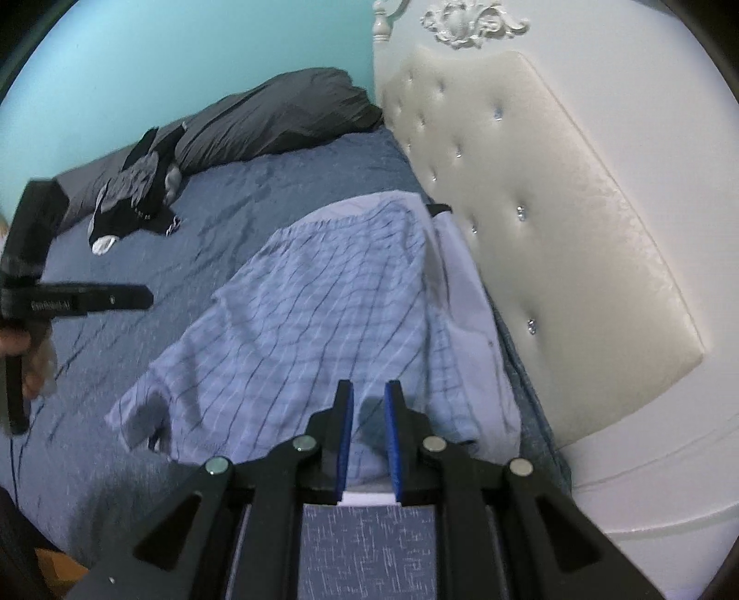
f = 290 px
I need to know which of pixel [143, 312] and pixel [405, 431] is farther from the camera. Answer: pixel [143, 312]
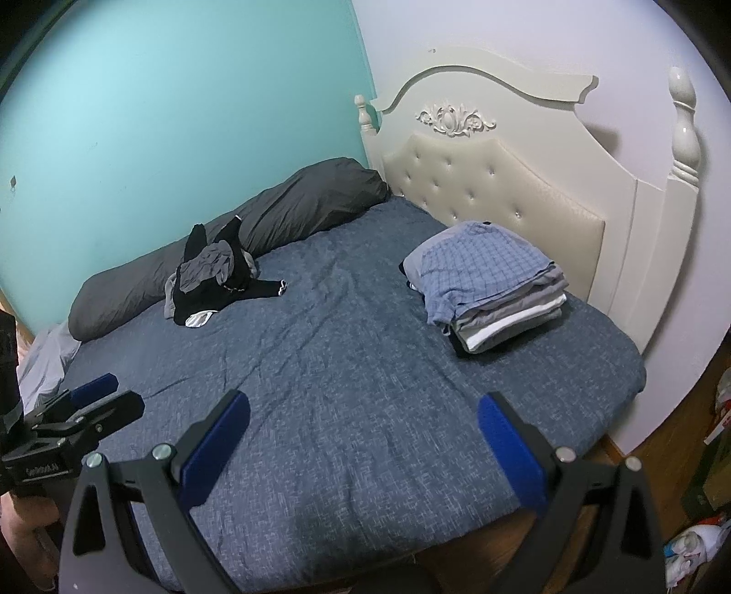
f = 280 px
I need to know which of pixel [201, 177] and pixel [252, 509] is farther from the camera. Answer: pixel [201, 177]
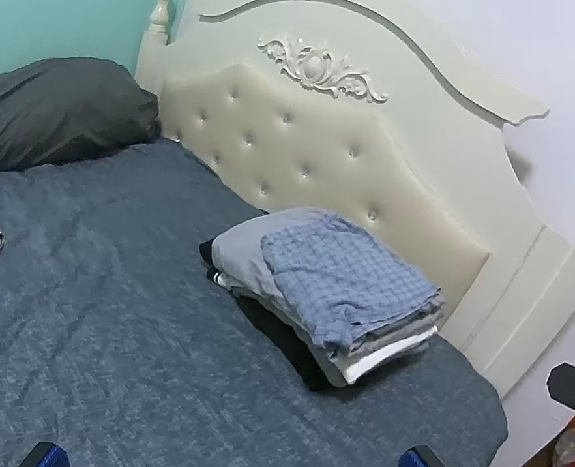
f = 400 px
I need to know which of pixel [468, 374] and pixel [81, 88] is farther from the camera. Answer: pixel [81, 88]
